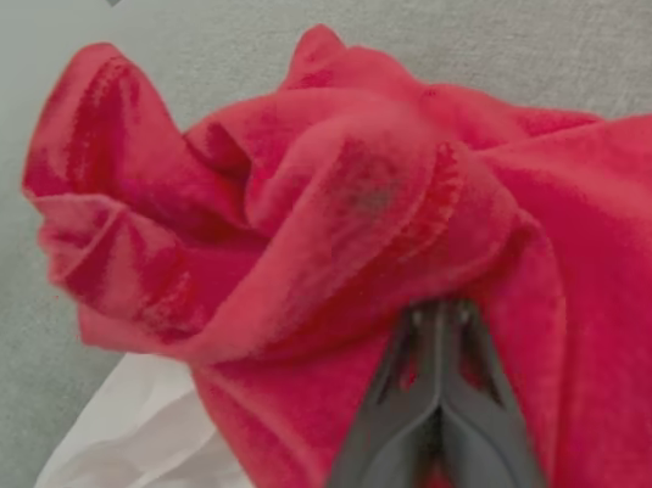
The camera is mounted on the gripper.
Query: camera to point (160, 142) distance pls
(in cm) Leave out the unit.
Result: 15.5
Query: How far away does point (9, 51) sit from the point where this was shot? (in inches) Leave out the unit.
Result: 36.6
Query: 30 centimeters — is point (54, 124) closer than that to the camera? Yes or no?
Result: yes
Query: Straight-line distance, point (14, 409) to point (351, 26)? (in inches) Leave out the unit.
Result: 7.9
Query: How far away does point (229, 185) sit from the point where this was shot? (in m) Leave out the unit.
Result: 0.145
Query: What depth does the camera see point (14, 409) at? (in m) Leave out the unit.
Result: 0.239
